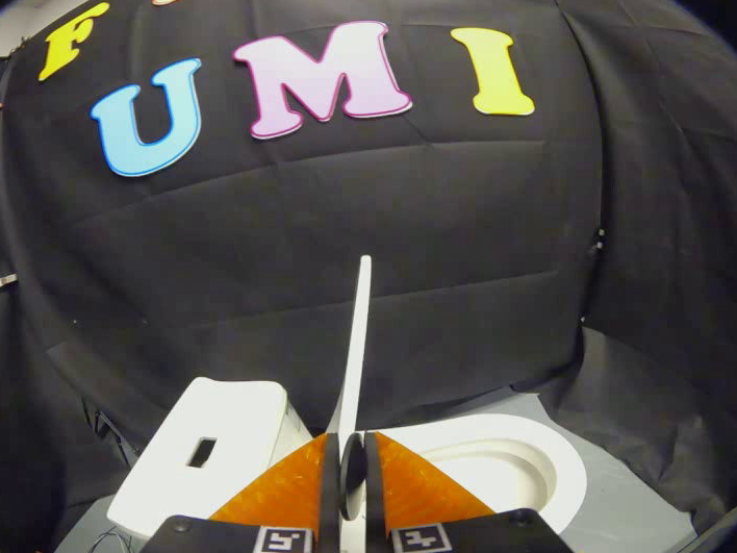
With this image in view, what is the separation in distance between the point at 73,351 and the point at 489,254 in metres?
1.47

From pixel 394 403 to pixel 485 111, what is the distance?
1080 mm

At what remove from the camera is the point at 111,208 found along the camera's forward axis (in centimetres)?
70.1

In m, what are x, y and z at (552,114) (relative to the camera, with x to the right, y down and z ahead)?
(0.521, -0.528, 0.726)

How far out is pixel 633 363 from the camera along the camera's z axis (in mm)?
839

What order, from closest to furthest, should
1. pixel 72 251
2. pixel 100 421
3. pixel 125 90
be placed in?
pixel 125 90 < pixel 72 251 < pixel 100 421

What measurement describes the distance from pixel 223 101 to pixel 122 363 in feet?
3.40

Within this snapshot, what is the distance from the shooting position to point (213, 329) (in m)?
0.91

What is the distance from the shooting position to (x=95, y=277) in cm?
77.1

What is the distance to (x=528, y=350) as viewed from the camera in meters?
1.06

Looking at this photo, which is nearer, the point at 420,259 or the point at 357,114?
the point at 357,114

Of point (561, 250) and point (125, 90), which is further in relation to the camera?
point (561, 250)

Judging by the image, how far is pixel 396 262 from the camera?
2.841ft

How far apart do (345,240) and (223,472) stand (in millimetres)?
644

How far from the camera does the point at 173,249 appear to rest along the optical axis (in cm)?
78.2

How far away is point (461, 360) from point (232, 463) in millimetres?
832

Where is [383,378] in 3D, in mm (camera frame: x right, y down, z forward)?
(51, 375, 1034)

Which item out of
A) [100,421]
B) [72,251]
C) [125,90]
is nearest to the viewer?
[125,90]

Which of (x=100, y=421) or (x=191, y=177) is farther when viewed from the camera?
(x=100, y=421)

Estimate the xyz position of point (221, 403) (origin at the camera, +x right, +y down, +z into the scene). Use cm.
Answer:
(-26.4, 26.1, 52.1)

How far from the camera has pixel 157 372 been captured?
3.143 ft

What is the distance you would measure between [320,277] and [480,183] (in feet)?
1.64

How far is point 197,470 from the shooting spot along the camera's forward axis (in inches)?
13.68
